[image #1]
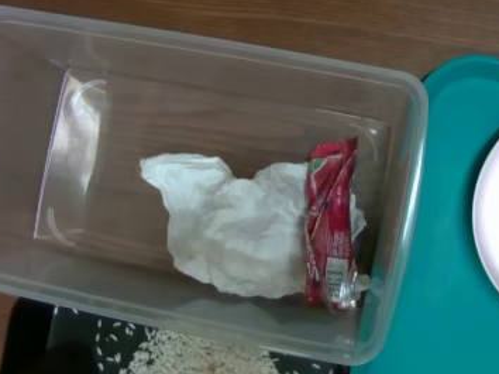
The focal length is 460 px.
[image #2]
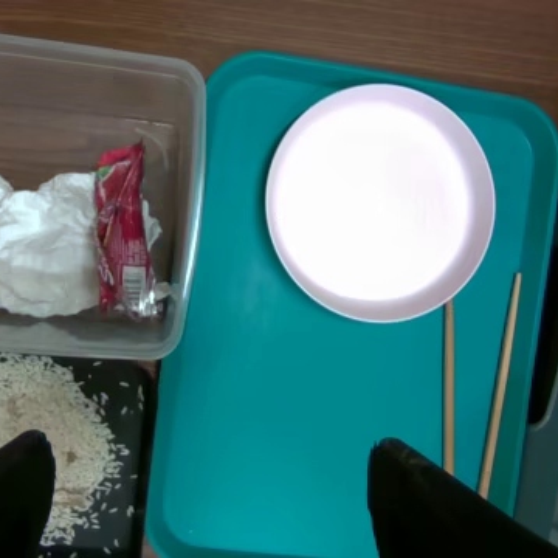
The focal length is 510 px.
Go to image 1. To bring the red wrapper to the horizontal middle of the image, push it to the left.
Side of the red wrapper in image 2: left.
